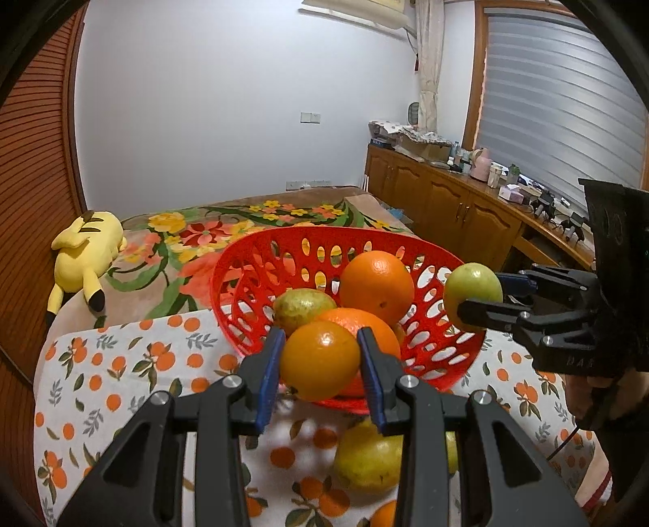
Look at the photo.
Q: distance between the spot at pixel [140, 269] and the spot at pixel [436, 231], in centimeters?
171.0cm

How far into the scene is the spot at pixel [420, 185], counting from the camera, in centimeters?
164.5cm

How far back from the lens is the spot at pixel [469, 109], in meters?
1.391m

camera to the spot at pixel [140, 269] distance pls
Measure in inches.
28.1in

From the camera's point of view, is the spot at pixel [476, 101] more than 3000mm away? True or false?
False

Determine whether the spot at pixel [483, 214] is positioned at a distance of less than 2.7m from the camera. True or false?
True

